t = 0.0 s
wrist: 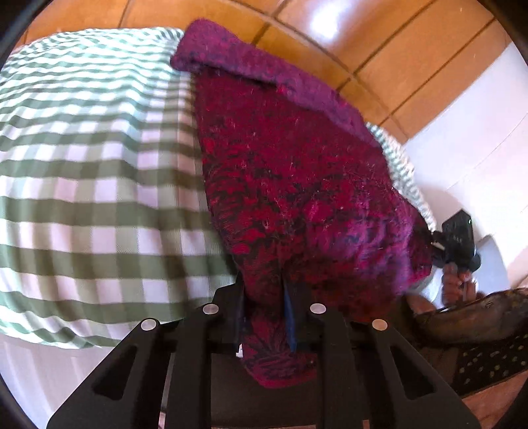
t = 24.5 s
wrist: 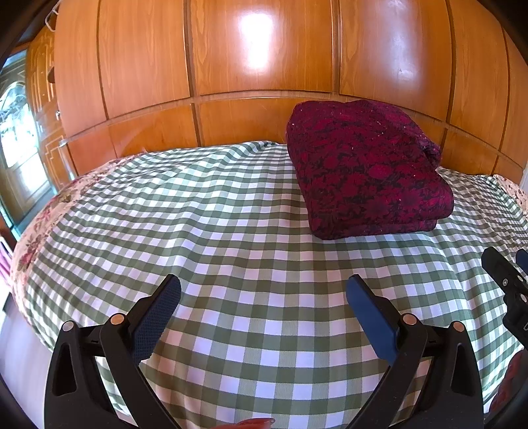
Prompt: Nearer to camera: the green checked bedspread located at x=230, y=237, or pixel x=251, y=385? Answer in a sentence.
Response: Of the two, the green checked bedspread located at x=230, y=237 and pixel x=251, y=385, the one nearest the camera is pixel x=251, y=385.

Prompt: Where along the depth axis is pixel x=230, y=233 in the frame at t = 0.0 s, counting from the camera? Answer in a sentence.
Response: Pixel x=230, y=233 in the frame at t = 0.0 s lies at roughly 4.1 inches from the camera.

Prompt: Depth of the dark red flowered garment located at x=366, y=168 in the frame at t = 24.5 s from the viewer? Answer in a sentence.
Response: The estimated depth of the dark red flowered garment located at x=366, y=168 in the frame at t = 24.5 s from the camera is 8.6 inches.

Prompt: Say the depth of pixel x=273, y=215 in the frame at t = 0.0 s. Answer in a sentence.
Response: Measured from the camera, pixel x=273, y=215 in the frame at t = 0.0 s is 4.7 inches away.

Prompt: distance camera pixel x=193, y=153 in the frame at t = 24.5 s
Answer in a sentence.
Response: The range from the camera to pixel x=193, y=153 in the frame at t = 24.5 s is 19.0 inches.

